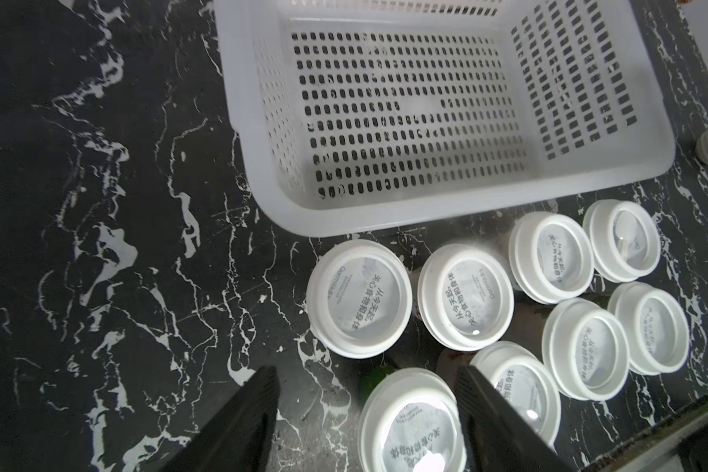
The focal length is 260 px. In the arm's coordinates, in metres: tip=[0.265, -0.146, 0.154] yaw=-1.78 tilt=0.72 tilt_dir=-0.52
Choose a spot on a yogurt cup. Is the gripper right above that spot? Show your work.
Yogurt cup: at (358, 287)
Where the gripper would land: (339, 343)
Gap right in the picture ~ 0.014 m
Gap up in the picture ~ 0.032 m
Picture right, in the arm's axes = (cos(yaw), sin(yaw)) = (cos(-1.78), sin(-1.78)) = (-0.208, -0.978)
Picture up, in the arm's axes = (-sin(yaw), cos(yaw)) = (0.978, -0.208)
Move = gap right * picture right + gap up * picture up = 0.014 * (-0.208, -0.978) + 0.032 * (0.978, -0.208) = (0.028, -0.020) m
Goal = tip + move = (0.265, -0.146) + (0.028, -0.020) = (0.293, -0.166) m
Distance to move = sqrt(0.028**2 + (-0.020)**2) = 0.034 m
Lined up (within 0.02 m)? 0.034 >= 0.02, so no
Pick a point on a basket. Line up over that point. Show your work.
Basket: at (407, 112)
Where the gripper would land: (339, 343)
Gap right in the picture ~ 0.079 m
Gap up in the picture ~ 0.203 m
Picture right, in the arm's axes = (cos(yaw), sin(yaw)) = (cos(-1.78), sin(-1.78)) = (-0.208, -0.978)
Picture up, in the arm's axes = (-sin(yaw), cos(yaw)) = (0.978, -0.208)
Move = gap right * picture right + gap up * picture up = 0.079 * (-0.208, -0.978) + 0.203 * (0.978, -0.208) = (0.182, -0.119) m
Goal = tip + move = (0.265, -0.146) + (0.182, -0.119) = (0.447, -0.265) m
Distance to move = sqrt(0.182**2 + (-0.119)**2) = 0.217 m
Lined up before moving (within 0.02 m)? 0.217 >= 0.02, so no
